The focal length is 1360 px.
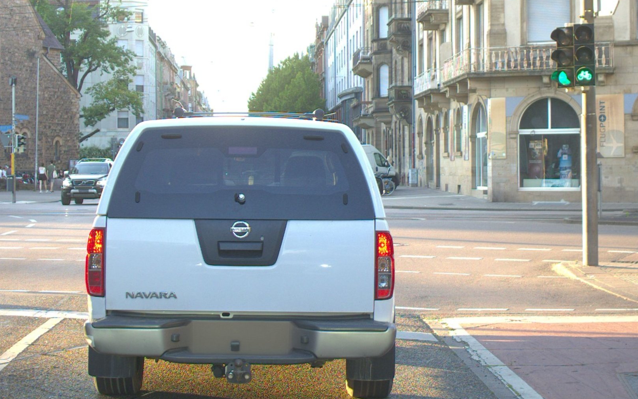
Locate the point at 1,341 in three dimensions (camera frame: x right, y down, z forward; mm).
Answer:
(-2529, 1124, 10765)

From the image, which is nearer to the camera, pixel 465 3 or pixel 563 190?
pixel 563 190

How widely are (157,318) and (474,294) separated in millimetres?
8083

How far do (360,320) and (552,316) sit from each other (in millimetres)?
5783

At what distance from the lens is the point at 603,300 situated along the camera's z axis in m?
14.2

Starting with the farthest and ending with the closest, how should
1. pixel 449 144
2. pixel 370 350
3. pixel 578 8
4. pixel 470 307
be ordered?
1. pixel 449 144
2. pixel 578 8
3. pixel 470 307
4. pixel 370 350

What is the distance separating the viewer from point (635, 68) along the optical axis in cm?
4764

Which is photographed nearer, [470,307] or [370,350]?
[370,350]

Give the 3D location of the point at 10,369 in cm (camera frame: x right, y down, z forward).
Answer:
(-218, 119, 953)

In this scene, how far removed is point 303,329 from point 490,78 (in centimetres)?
4291

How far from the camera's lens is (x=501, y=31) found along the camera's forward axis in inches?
1950

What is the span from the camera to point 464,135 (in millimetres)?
58616

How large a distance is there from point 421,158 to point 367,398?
2684 inches

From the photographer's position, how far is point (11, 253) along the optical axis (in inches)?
833

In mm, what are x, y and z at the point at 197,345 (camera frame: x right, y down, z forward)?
(-654, 783, 7305)

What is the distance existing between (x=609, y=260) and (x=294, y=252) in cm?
1292

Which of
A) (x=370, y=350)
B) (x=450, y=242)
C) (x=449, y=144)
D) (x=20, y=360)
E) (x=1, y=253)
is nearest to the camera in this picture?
(x=370, y=350)

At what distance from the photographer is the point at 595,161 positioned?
158 feet

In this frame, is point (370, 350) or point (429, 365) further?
point (429, 365)

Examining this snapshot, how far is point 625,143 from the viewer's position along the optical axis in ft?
157

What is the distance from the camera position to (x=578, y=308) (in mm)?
13434

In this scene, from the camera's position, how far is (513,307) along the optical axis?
1366cm

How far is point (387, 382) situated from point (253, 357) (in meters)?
0.93
